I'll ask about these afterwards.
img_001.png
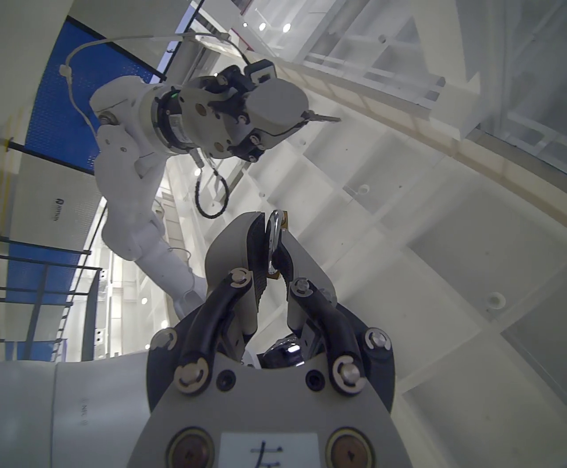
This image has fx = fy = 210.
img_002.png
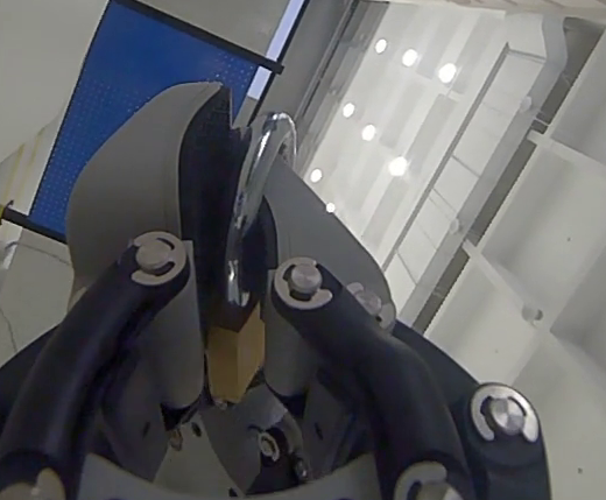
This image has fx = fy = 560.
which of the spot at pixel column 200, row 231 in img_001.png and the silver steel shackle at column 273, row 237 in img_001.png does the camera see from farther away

the spot at pixel column 200, row 231 in img_001.png

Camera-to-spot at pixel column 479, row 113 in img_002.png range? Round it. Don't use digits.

six hundred fifty-nine centimetres

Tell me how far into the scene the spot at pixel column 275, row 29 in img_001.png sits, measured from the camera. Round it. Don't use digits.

five hundred thirty-seven centimetres

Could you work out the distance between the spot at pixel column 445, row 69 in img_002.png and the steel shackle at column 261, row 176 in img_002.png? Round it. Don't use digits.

seven hundred fifty-five centimetres

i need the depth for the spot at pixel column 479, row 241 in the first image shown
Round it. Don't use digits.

three hundred centimetres

